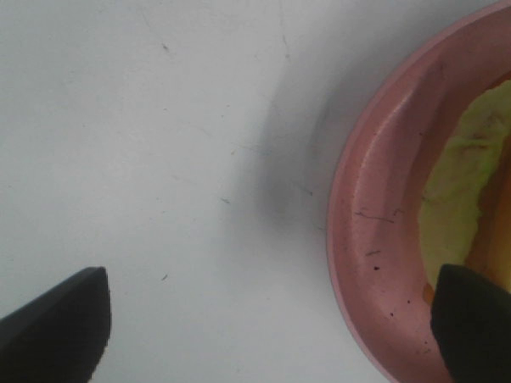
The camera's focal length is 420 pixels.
Distance, please: fingertips to the sandwich at (x=462, y=185).
=> 0.124 meters
For alignment with the pink plate at (x=373, y=254), would you move the gripper left or right?
=> right
Tell me whether the jaws would still fall short of the pink plate at (x=373, y=254) once pushed 0.17 meters along their axis. (yes/no)
=> no
